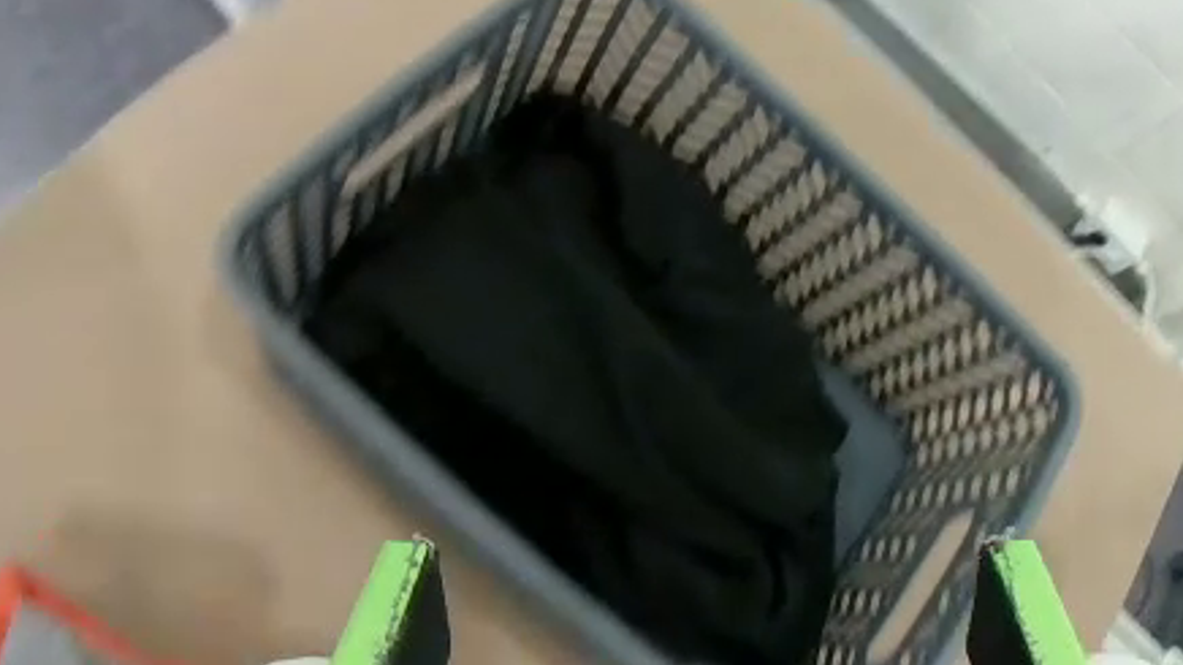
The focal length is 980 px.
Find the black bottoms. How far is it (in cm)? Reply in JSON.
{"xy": [595, 373], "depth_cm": 35.2}
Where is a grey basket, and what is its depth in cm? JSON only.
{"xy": [945, 373], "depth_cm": 46.3}
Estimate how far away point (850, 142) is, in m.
0.579
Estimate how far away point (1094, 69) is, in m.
1.576
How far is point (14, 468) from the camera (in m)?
0.348
